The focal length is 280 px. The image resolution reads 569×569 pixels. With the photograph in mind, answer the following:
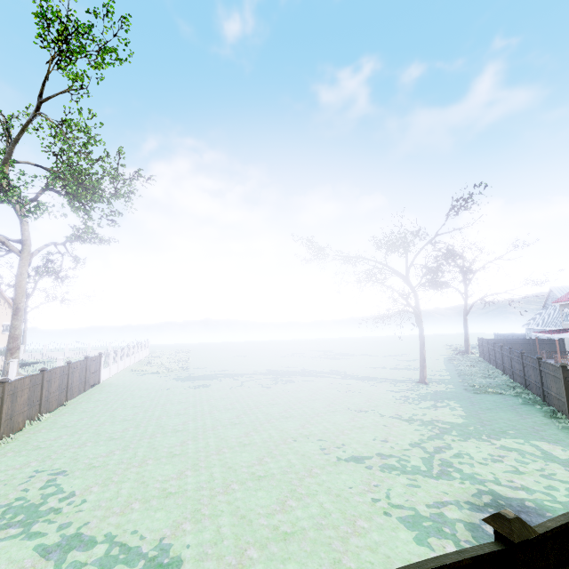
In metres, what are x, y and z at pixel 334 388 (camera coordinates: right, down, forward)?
(3.57, 7.42, 20.22)

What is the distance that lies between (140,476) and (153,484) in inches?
28.0

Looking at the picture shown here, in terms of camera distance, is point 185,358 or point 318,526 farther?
point 185,358

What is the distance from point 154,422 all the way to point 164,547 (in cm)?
881

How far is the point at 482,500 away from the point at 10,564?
416 inches

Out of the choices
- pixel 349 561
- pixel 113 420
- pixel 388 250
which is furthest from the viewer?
pixel 388 250

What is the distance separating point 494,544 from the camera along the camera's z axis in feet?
9.16

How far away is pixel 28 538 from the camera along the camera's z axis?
247 inches

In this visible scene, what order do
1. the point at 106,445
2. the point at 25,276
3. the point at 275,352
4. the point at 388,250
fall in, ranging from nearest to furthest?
the point at 106,445
the point at 388,250
the point at 25,276
the point at 275,352

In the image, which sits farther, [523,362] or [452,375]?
[452,375]

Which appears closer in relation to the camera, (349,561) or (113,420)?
(349,561)

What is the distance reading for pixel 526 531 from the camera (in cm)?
275

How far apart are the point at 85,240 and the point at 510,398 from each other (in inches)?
2021

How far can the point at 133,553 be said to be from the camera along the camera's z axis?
580 cm

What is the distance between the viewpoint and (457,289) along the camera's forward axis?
41.2m

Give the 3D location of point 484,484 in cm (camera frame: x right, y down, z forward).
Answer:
(557, 560, 795)

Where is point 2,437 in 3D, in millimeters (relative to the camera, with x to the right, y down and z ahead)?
(-11650, 6330, 11742)

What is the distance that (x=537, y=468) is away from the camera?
344 inches

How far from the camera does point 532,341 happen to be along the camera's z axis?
34281 millimetres

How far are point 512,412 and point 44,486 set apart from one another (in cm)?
1928

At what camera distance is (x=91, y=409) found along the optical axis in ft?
53.6

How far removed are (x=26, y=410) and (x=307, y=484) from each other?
46.1 feet

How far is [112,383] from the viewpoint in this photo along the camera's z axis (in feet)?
78.6
